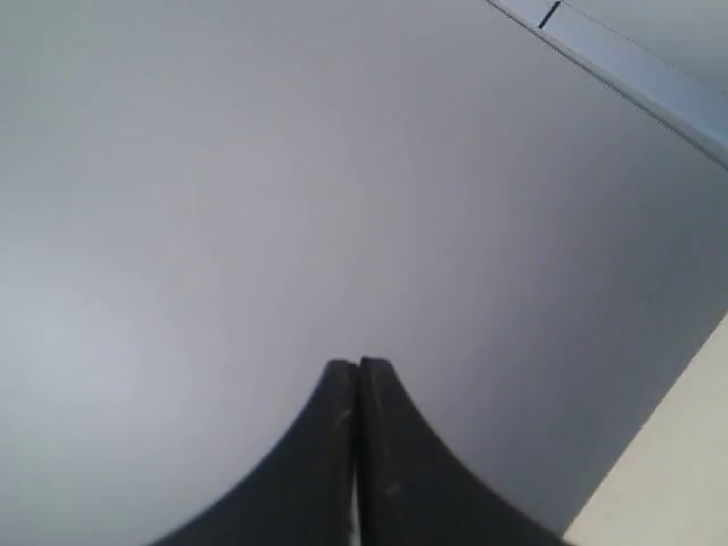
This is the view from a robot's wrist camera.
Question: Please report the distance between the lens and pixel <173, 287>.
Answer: 95.0 centimetres

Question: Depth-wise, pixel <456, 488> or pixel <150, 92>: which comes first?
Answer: Pixel <456, 488>

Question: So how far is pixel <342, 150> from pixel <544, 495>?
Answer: 64.2 centimetres

